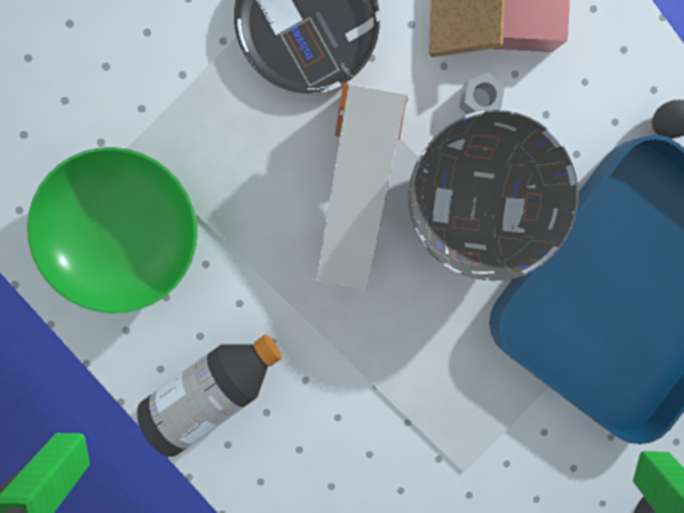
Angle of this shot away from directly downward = 4 deg
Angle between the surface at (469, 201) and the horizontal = 0 deg
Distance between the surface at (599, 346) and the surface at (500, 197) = 0.200 m
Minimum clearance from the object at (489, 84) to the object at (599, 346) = 0.125 m
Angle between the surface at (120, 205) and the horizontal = 1 deg
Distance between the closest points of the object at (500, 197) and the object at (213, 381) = 0.177 m
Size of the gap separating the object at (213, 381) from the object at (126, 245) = 0.070 m
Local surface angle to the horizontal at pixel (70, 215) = 36 deg
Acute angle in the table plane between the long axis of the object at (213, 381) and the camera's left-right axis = 35 deg
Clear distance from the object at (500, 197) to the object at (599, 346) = 0.021 m
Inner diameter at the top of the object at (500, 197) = 0.151 m
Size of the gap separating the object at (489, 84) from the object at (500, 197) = 0.023 m
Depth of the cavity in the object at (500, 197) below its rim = 0.069 m
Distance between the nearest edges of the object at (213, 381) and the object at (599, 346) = 0.224 m
